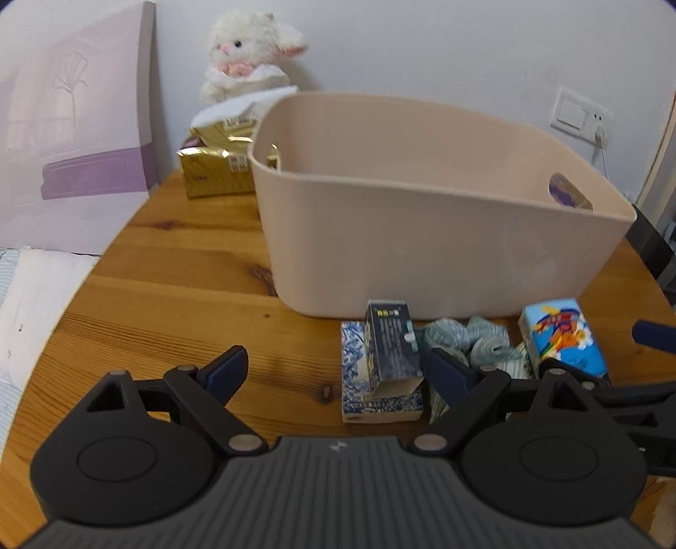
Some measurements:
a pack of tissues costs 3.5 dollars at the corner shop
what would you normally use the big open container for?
it's for storing or carrying household stuff.
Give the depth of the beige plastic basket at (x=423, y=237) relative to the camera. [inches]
6.3 inches
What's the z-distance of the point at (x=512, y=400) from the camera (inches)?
3.3 inches
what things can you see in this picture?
plastic bin, plush toy, gold package, small boxes, yarn-like bundle, wall switch, wooden table, black gripper
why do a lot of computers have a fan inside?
the fan moves air through to keep the parts from overheating.
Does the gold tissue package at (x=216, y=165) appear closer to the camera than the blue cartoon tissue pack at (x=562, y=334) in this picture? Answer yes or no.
No
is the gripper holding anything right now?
doesn't look like it
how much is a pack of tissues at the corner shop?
3.5 dollars
